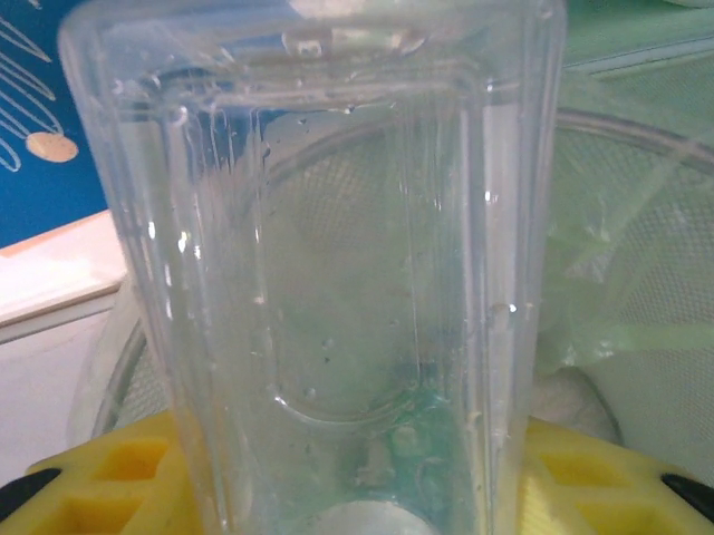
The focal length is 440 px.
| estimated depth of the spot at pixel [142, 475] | 2.6 inches |
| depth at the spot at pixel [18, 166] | 14.2 inches |
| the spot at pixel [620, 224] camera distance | 6.8 inches |
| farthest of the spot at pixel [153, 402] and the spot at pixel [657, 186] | the spot at pixel [153, 402] |
